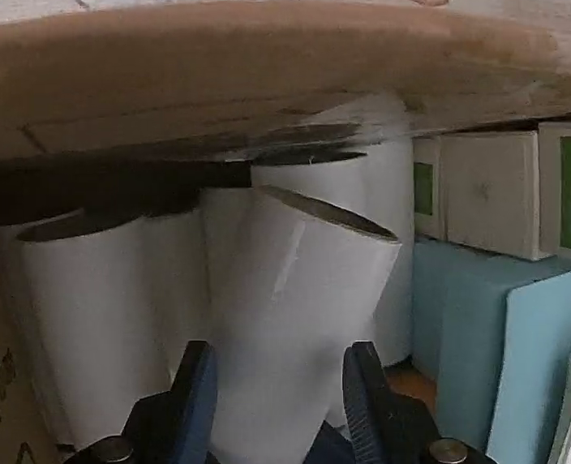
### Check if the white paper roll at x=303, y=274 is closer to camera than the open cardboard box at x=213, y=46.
nope

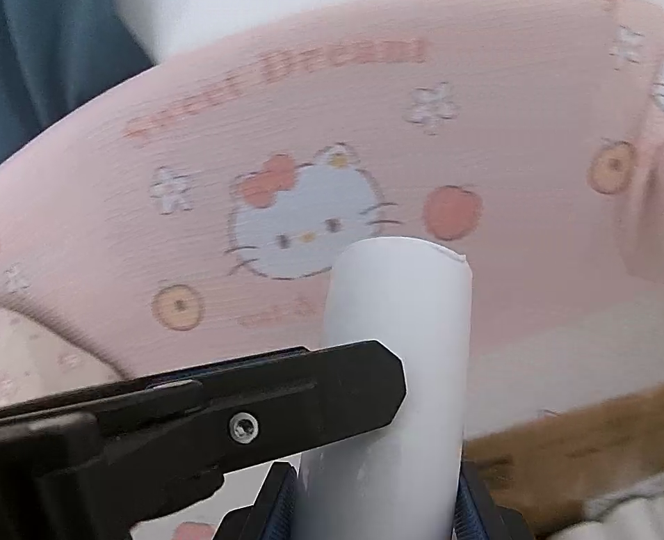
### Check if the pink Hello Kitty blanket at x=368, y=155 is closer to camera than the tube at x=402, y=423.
nope

